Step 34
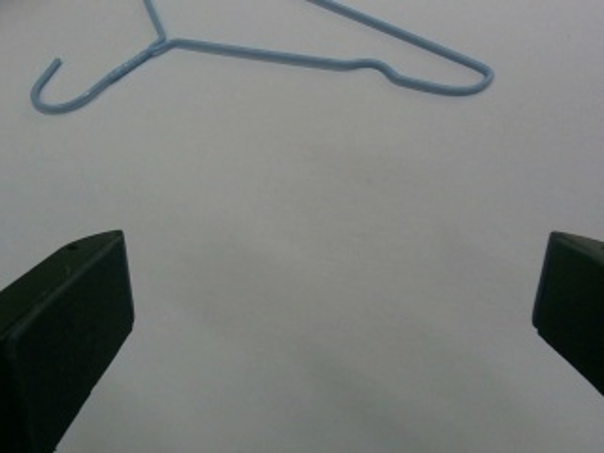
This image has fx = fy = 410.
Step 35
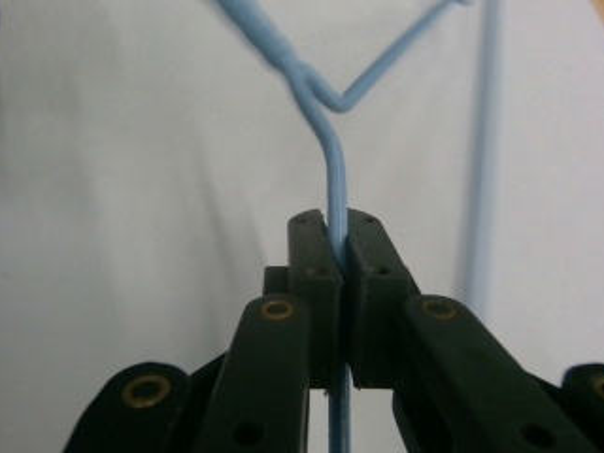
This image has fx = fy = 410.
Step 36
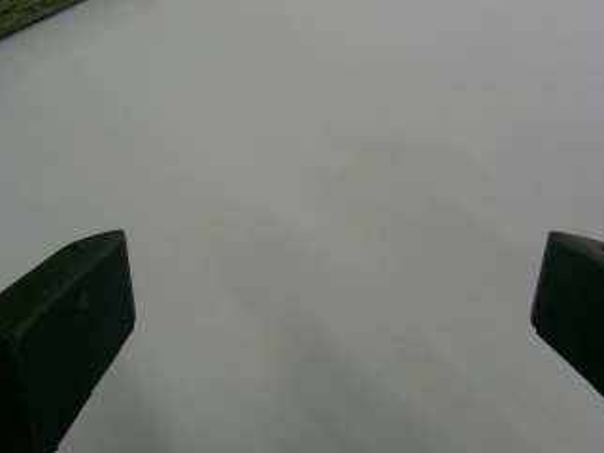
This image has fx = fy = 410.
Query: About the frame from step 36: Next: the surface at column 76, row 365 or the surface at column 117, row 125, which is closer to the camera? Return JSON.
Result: {"value": "surface at column 76, row 365"}
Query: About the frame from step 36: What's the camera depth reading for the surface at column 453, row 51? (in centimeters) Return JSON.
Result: {"value_cm": 27.6}
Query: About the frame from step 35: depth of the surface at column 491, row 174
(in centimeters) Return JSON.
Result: {"value_cm": 19.3}
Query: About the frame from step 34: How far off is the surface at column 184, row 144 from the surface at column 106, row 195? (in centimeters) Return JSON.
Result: {"value_cm": 5.3}
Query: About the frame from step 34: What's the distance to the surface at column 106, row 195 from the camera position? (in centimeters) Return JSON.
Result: {"value_cm": 22.6}
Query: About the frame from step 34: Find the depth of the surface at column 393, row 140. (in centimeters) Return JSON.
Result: {"value_cm": 23.2}
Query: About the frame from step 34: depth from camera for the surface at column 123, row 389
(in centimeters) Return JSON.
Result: {"value_cm": 17.0}
